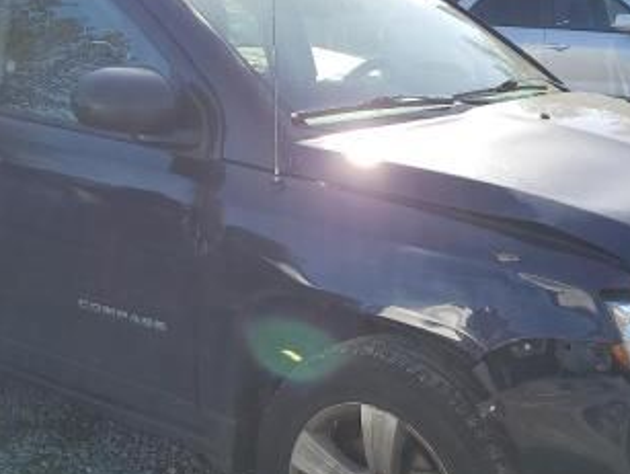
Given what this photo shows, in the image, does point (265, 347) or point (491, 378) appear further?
point (265, 347)

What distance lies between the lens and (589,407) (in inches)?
85.1

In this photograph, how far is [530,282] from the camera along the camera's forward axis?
224cm

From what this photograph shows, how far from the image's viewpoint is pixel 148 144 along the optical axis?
2938 millimetres

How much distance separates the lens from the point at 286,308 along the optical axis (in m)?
2.68

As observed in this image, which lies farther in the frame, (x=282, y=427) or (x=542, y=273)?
(x=282, y=427)

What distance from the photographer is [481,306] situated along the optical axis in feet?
7.52

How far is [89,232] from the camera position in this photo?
306cm

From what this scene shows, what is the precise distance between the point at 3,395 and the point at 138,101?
2054mm

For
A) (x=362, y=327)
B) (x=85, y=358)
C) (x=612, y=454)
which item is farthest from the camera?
(x=85, y=358)

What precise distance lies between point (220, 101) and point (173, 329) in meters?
0.66

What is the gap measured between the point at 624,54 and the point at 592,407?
352 inches

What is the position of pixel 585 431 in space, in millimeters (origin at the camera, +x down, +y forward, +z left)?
(421, 2174, -584)

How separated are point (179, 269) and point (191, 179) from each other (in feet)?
0.84

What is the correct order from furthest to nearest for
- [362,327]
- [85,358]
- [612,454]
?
[85,358], [362,327], [612,454]

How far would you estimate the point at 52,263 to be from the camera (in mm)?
3188

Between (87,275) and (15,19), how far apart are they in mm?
963

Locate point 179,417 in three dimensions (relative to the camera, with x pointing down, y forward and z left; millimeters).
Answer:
(530, 2969, 397)

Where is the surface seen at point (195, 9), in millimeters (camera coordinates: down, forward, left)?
(-659, 2978, 344)

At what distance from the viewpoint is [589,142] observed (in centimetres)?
280

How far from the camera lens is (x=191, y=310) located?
9.37 ft

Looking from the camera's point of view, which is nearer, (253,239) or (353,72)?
(253,239)

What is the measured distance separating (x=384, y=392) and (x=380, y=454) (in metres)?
0.19
